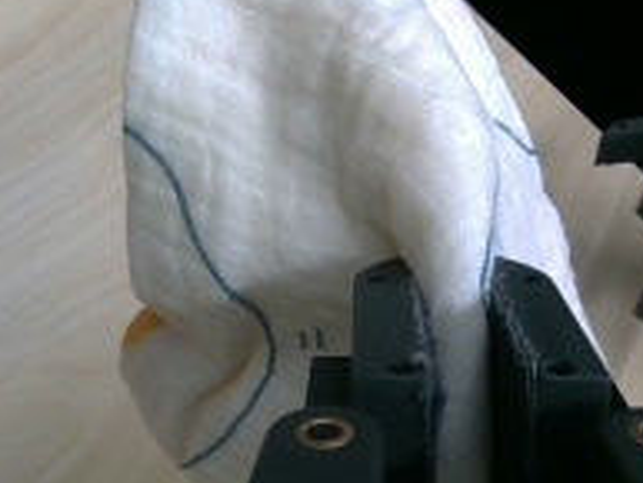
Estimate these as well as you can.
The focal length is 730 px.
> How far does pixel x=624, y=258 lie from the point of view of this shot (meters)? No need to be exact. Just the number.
0.39
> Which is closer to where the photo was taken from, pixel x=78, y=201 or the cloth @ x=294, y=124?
cloth @ x=294, y=124
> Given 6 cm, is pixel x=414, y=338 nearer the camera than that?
no
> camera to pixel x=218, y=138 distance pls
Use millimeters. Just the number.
115
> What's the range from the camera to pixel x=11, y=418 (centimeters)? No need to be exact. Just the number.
22
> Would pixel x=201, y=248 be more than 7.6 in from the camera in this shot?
no
